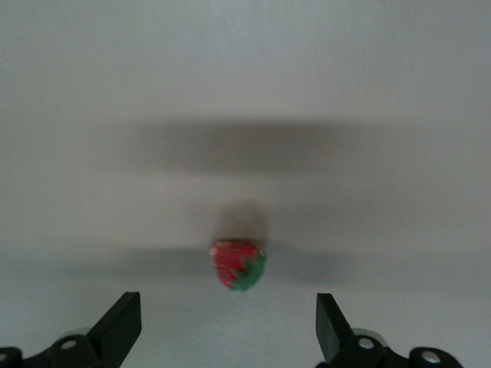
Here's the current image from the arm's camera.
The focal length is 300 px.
Query: the small red strawberry seen at <238, 266> relative to the jaws, all three axes please
Report lengths in mm.
Result: 5 mm to the right; 16 mm up; 8 mm forward
